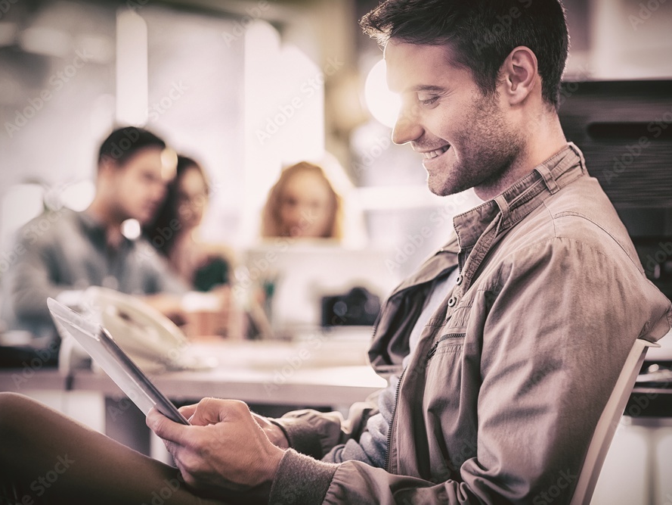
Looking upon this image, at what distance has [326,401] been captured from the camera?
1.59 m

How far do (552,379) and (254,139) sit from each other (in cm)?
513

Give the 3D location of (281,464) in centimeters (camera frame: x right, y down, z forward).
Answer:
(-8, 29, 93)

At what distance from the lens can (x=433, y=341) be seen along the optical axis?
1061 millimetres

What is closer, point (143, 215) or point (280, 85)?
point (143, 215)

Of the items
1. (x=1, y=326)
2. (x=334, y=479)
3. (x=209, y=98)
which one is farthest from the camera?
(x=209, y=98)

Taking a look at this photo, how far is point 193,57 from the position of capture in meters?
5.38

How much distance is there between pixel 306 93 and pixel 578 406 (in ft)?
17.7

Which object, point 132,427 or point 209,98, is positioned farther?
point 209,98

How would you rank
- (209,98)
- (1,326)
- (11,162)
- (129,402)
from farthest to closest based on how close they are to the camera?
1. (209,98)
2. (11,162)
3. (1,326)
4. (129,402)

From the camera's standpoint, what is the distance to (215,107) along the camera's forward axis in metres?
5.51

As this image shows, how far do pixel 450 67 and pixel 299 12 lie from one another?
5.15m

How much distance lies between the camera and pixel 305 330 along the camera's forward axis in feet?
8.82

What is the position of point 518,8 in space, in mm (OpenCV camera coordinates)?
(305, -407, 1112)

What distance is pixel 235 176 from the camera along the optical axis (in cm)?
560

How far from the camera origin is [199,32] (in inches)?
212

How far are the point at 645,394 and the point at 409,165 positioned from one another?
4.37 m

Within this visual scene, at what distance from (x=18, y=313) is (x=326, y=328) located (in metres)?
1.20

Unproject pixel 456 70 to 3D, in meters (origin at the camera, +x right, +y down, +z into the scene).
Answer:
(0.20, -0.30, 1.12)

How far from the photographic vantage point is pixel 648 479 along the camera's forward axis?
148 cm

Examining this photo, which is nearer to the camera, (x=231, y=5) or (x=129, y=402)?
(x=129, y=402)

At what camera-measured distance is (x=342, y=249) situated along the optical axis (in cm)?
267

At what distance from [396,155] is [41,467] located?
494 centimetres
